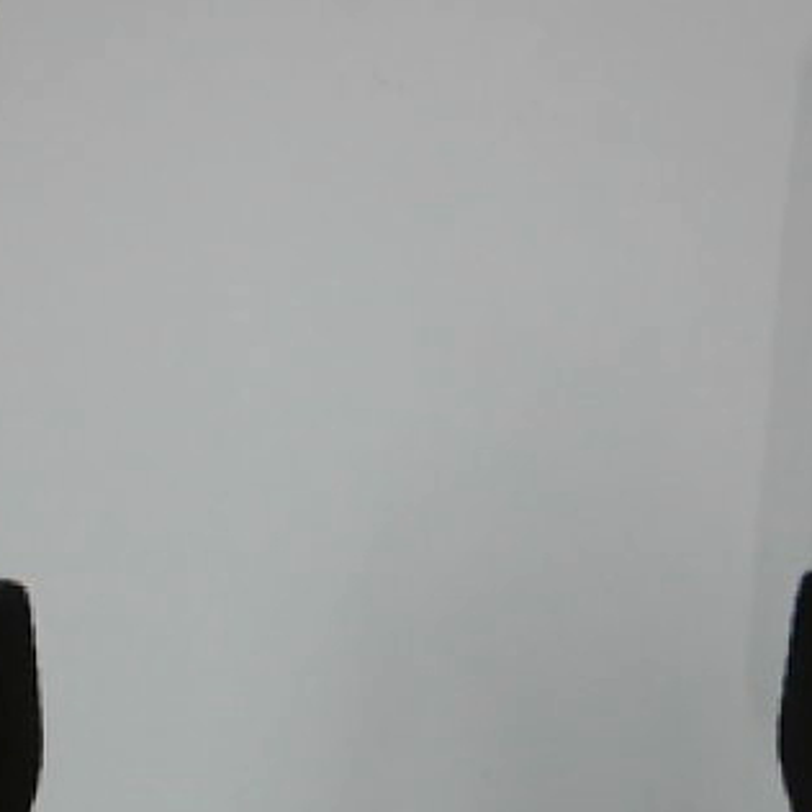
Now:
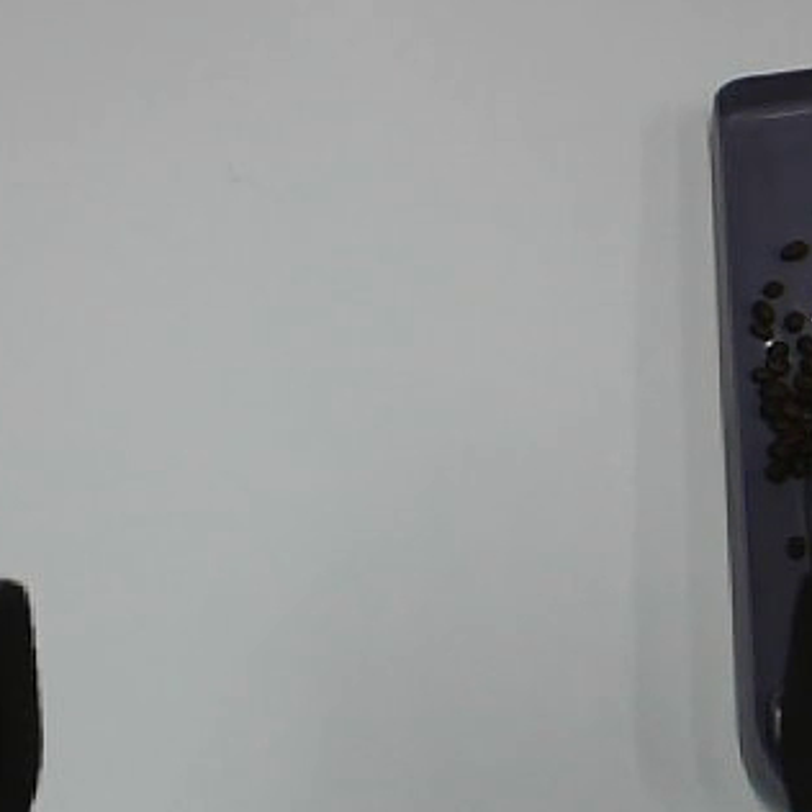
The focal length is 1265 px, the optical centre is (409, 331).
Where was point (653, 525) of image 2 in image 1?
[779, 472]
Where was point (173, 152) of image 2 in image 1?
[318, 52]
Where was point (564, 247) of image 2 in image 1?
[709, 181]
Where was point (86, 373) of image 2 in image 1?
[221, 268]
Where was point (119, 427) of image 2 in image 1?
[251, 325]
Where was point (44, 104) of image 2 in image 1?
out of view
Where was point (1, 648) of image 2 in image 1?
on the gripper
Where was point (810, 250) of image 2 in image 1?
out of view
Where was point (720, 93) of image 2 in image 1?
out of view
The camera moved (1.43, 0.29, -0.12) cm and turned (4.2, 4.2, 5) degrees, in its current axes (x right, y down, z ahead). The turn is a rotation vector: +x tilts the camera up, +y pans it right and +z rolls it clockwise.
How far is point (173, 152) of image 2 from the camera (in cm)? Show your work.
Match in image 1: (318, 52)
Lens distortion: small
With the camera's turn undone = (318, 52) rotated by (-4.2, -4.2, -5) degrees = (206, 159)
Disparity in x = 206 − 173 = 33 px
Pixels from centre = 206 − 409 = -203 px
Depth = (focal length × move right − pixels from centre × move ahead) / disparity = (1265 × 1.43 − (-203) × (-0.12)) / 33 = (1808.95 − 24.36) / 33 = 1784.59 / 33 = 54.1 cm
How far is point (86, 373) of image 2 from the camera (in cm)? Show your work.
Match in image 1: (221, 268)
Lens distortion: small
With the camera's turn undone = (221, 268) rotated by (-4.2, -4.2, -5) degrees = (124, 381)
Disparity in x = 124 − 86 = 38 px
Pixels from centre = 124 − 409 = -285 px
Depth = (focal length × move right − pixels from centre × move ahead) / disparity = (1265 × 1.43 − (-285) × (-0.12)) / 38 = (1808.95 − 34.2) / 38 = 1774.75 / 38 = 46.7 cm
